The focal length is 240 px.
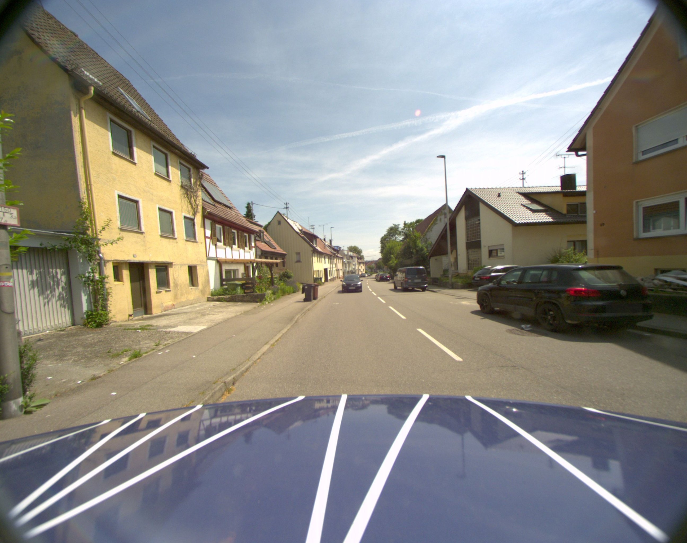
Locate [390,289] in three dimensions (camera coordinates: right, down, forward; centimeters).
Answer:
(426, 145, 2252)

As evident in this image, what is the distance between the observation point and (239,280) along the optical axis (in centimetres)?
1401

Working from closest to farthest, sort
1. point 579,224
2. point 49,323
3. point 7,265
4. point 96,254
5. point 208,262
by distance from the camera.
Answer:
point 7,265 → point 49,323 → point 96,254 → point 208,262 → point 579,224

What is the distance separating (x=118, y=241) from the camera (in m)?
7.72

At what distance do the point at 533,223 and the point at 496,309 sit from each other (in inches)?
479

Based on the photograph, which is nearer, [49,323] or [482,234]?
[49,323]

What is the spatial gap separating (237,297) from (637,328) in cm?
1377

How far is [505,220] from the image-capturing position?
57.0ft

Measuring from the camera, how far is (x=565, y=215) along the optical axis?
1708 cm

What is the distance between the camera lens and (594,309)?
16.5 ft

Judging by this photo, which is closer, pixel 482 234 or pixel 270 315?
pixel 270 315

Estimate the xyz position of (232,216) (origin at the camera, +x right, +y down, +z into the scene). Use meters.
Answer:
(-8.16, -4.18, 17.53)

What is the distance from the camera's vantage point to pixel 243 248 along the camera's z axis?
56.7ft

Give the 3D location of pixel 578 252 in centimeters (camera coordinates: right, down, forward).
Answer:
(1738, -158, 1790)

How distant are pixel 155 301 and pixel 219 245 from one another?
572cm

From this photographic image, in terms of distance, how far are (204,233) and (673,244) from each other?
1905cm

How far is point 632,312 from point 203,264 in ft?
50.0

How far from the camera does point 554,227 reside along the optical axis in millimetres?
16982

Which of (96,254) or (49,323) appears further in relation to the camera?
(96,254)

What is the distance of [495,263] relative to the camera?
18.6 metres

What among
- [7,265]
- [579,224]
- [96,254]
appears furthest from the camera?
[579,224]

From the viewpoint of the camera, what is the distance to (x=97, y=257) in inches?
281

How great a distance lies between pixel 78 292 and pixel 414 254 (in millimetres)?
33377
